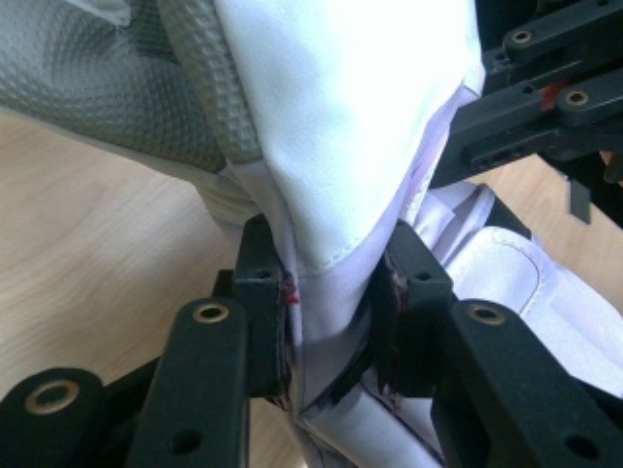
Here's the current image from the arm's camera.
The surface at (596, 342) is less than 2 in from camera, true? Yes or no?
no
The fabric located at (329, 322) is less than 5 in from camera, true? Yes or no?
yes
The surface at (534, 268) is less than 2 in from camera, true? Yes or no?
no
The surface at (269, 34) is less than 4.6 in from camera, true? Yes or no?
yes
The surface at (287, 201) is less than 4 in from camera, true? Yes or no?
yes
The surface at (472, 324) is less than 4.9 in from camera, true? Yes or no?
yes
